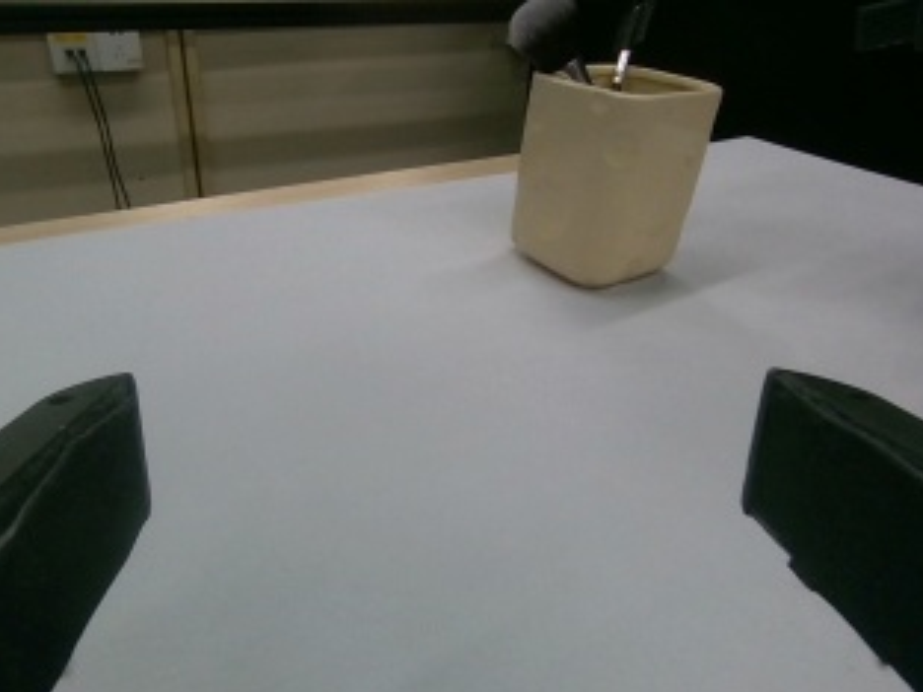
Query: The white wall socket doesn't move. Which way, right or left, does the cream square cup need to travel in the image to reach it?
Result: left
Query: is a 20 cm opening between the fingers wide enough for the cream square cup?
Result: yes
